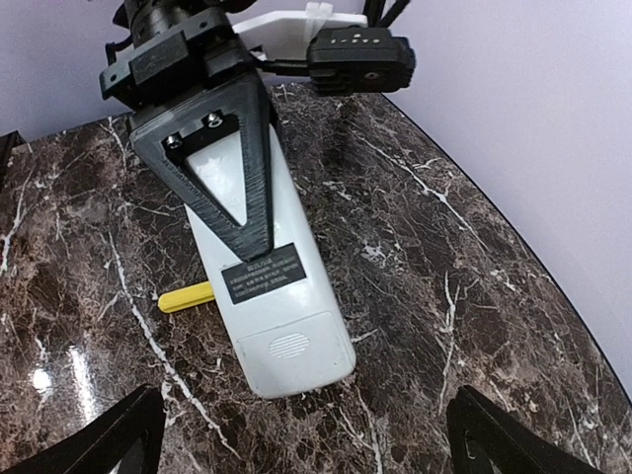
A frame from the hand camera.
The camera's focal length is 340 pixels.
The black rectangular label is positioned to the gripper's left.
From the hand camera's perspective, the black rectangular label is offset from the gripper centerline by 0.6 cm up.
